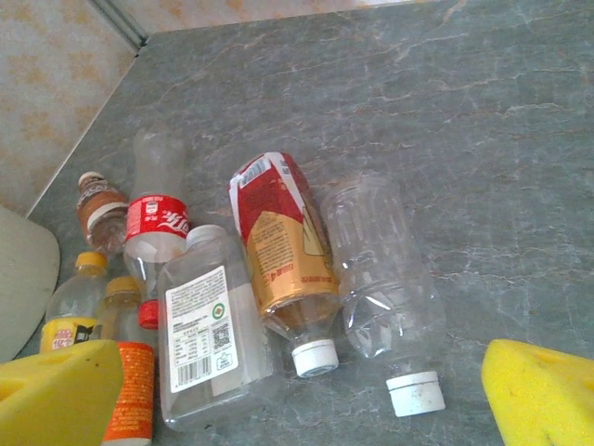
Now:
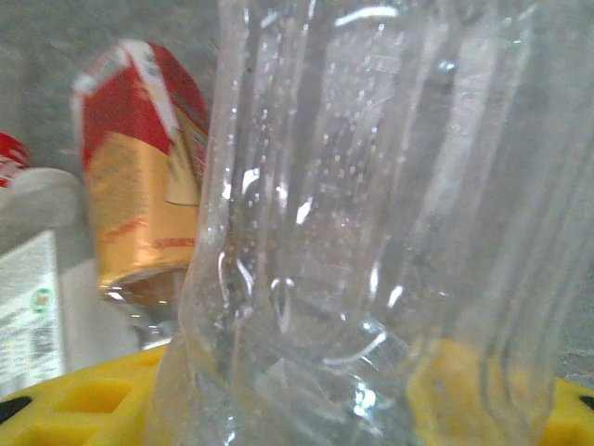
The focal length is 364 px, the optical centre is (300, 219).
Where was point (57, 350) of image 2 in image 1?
[232, 342]
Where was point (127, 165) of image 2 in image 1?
[277, 231]
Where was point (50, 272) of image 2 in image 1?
[224, 293]
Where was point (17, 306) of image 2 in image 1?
[200, 314]
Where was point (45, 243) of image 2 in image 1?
[220, 274]
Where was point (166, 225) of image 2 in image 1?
[304, 268]
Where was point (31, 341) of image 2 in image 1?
[212, 336]
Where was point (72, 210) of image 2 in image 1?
[236, 255]
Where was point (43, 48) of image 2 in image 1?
[195, 139]
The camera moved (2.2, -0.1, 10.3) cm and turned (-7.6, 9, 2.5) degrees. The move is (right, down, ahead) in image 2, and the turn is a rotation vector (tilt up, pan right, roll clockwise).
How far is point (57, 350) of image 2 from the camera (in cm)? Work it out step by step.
In image 1: (232, 342)
Lens distortion: small
Corrected for the turn = (232, 342) rotated by (7.6, -9, -2.5) degrees = (179, 298)
Parallax in x = 179 − 57 = 122 px
Pixels from centre = 179 − 300 = -121 px
Depth = (focal length × move right − pixels from centre × move ahead) ÷ parallax = (364 × 2.2 − (-121) × 10.3) ÷ 122 = (800.8 − (-1246.3)) ÷ 122 = 2047.1 ÷ 122 = 16.8 cm
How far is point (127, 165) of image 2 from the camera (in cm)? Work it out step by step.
In image 1: (277, 231)
Lens distortion: small
Corrected for the turn = (277, 231) rotated by (7.6, -9, -2.5) degrees = (218, 185)
Parallax in x = 218 − 127 = 91 px
Pixels from centre = 218 − 300 = -82 px
Depth = (focal length × move right − pixels from centre × move ahead) ÷ parallax = (364 × 2.2 − (-82) × 10.3) ÷ 91 = (800.8 − (-844.6)) ÷ 91 = 1645.4 ÷ 91 = 18.1 cm
